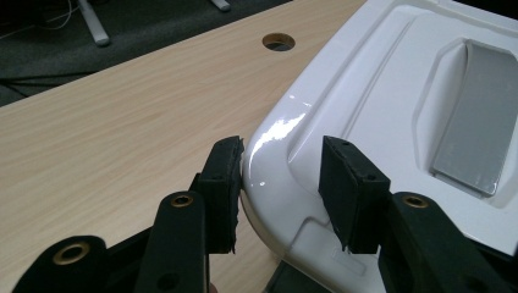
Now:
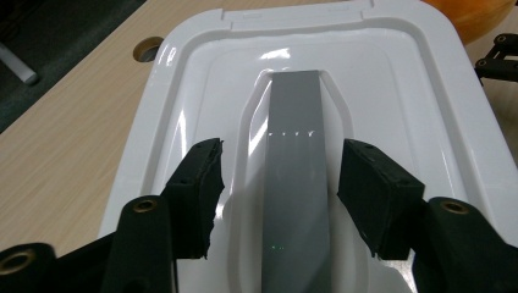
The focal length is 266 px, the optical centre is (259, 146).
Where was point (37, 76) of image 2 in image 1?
[108, 41]
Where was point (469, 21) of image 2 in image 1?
out of view
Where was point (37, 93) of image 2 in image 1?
[102, 54]
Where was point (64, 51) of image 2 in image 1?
[139, 30]
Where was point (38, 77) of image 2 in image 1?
[109, 42]
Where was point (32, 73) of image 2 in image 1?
[105, 37]
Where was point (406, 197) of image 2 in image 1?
on the gripper
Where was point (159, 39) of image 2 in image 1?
[286, 37]
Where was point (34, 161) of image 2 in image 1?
[152, 94]
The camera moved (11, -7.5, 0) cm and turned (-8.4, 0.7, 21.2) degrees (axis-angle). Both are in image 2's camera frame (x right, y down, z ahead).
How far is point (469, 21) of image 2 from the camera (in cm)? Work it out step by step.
Match in image 1: out of view, so can't triangulate
Depth by eye: about 23.0 cm
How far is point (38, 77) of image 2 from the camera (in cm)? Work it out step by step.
Match in image 1: (109, 42)
Lens distortion: small
With the camera's turn undone = (109, 42) rotated by (8.4, -0.7, -21.2) degrees = (60, 62)
Shift in x = 60 - 38 = 22 px
Pixels from centre = 60 - 259 = -199 px
Depth = (focal length * move right - pixels from centre * move ahead) / shift = (266 * 11 - (-199) * 0) / 22 = (2926 - 0) / 22 = 2926 / 22 = 133.0 cm
